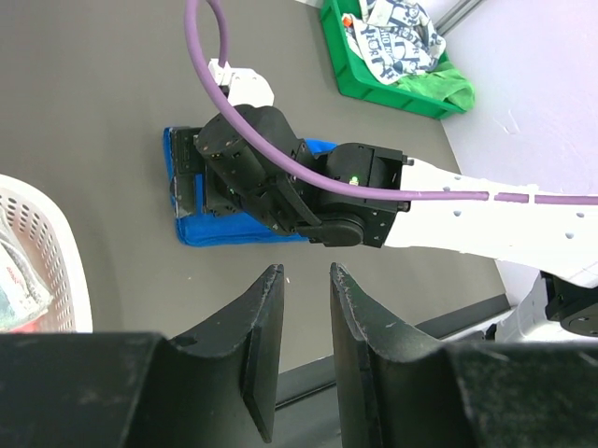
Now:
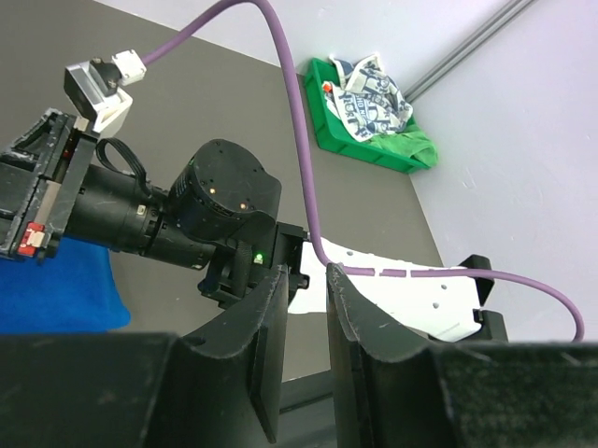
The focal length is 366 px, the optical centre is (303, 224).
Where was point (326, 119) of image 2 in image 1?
[348, 60]
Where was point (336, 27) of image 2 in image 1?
out of view
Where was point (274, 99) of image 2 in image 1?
[286, 38]
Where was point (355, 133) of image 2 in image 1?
[380, 75]
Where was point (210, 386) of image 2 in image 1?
on the gripper
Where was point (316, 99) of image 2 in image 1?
[335, 35]
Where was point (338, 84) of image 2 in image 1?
[360, 16]
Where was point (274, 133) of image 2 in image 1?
[288, 79]
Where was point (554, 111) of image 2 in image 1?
out of view
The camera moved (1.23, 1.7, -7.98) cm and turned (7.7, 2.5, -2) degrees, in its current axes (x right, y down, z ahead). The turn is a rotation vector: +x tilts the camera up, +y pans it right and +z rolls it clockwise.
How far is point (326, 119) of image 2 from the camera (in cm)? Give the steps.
Match in image 1: (348, 60)
Lens distortion: small
Corrected for the turn = (348, 60) rotated by (-7.7, -2.5, 2) degrees = (335, 118)
Disparity in x = 335 - 326 = 9 px, too small to triangulate
Depth ~ 83.7 cm
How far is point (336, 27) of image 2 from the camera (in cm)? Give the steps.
Match in image 1: out of view, so can't triangulate
Depth ~ 84.0 cm
